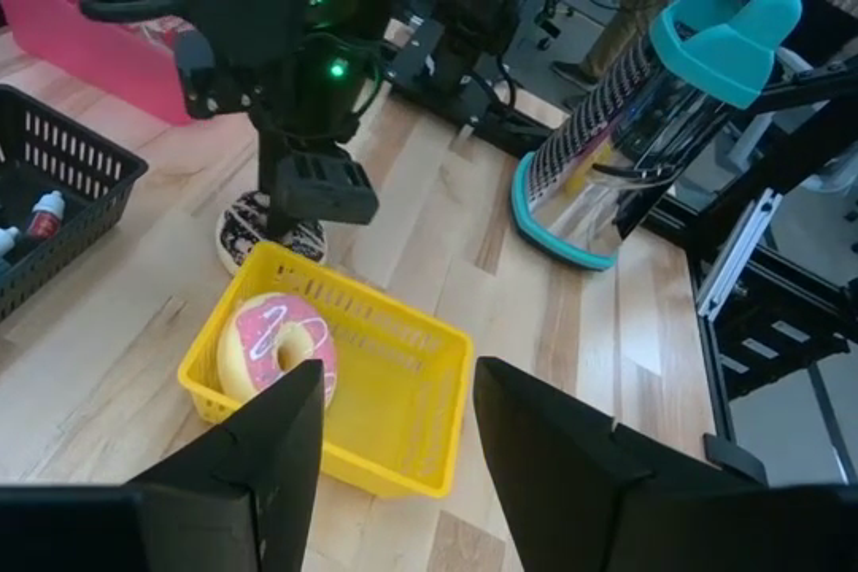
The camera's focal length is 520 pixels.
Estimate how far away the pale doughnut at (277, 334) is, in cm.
30.0
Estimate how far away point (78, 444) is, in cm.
27.4
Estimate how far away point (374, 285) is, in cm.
41.8
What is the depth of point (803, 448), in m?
1.743
